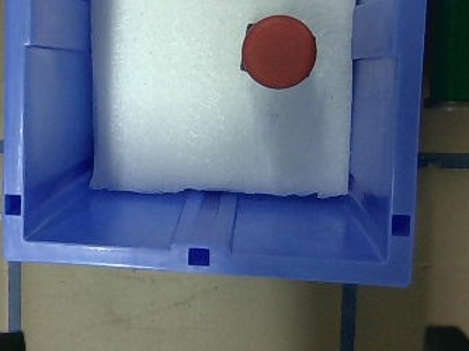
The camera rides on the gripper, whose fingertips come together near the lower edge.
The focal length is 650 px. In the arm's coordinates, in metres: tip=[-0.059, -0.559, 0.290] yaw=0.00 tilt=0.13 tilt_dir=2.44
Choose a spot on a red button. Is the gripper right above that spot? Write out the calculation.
Red button: at (280, 48)
Where the gripper would land: (234, 190)
Gap right in the picture: about 0.027 m
Gap up in the picture: about 0.085 m
Picture right, in the arm's axes = (cos(yaw), sin(yaw)) = (cos(0.00), sin(0.00)) = (1.000, 0.000)
Picture up, in the arm's axes = (-sin(yaw), cos(yaw)) = (0.000, 1.000)
Move = gap right * picture right + gap up * picture up = 0.027 * (1.000, 0.000) + 0.085 * (0.000, 1.000) = (0.027, 0.085) m
Target = tip + move = (-0.059, -0.559) + (0.027, 0.085) = (-0.032, -0.474) m
Distance to move = sqrt(0.027^2 + 0.085^2) = 0.089 m
Lined up (within 0.02 m)? 0.089 >= 0.02, so no
